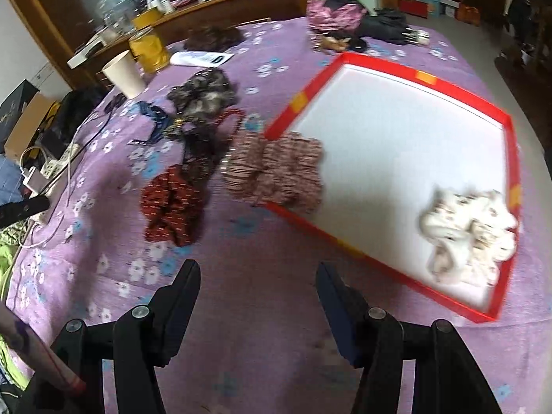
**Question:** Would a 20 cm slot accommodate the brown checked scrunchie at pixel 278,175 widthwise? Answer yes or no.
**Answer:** yes

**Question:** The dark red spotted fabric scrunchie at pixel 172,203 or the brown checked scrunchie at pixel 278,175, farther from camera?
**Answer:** the dark red spotted fabric scrunchie

